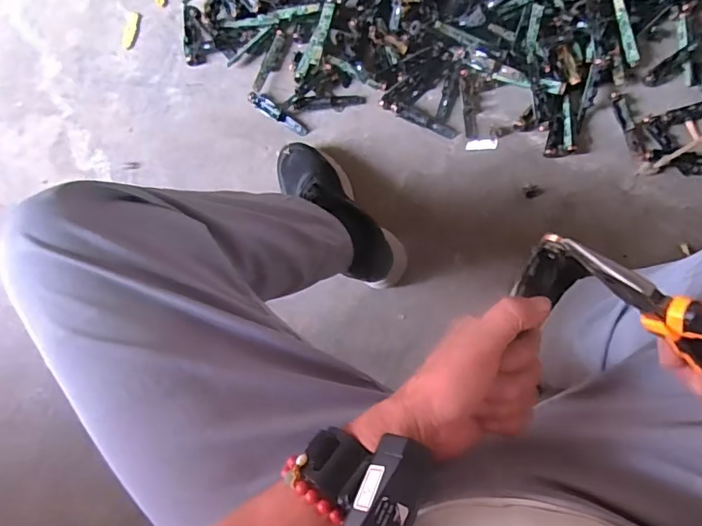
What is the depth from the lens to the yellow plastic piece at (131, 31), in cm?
79.6
